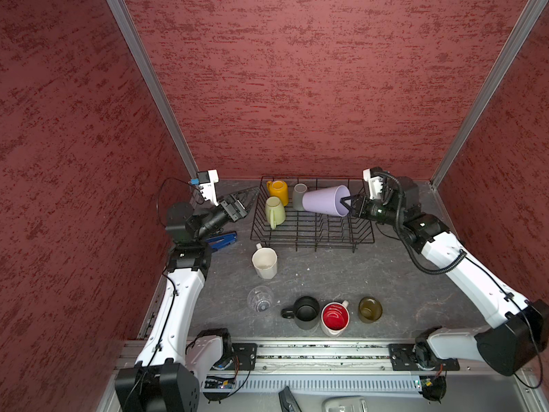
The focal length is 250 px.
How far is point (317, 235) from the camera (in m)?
1.017
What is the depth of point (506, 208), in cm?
84.7
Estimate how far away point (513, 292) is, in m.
0.436
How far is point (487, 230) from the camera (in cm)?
92.9
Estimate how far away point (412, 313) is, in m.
0.846
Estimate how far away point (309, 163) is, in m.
1.193
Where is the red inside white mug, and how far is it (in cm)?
(336, 315), 82.0 cm
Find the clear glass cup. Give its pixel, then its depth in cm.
(260, 298), 86.2 cm
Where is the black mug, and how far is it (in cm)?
(305, 310), 83.4 cm
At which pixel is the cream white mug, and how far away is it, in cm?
(264, 260), 90.2 cm
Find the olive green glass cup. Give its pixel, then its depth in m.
(370, 310), 0.841 m
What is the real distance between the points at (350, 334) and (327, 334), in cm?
7.3
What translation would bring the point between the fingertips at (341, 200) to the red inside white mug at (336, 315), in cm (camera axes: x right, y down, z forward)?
-0.9, 37.9, 7.2
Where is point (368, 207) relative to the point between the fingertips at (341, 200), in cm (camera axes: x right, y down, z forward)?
5.7, 2.1, -8.8
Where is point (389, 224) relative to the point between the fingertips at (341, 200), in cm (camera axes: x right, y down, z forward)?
10.4, 6.3, -11.9
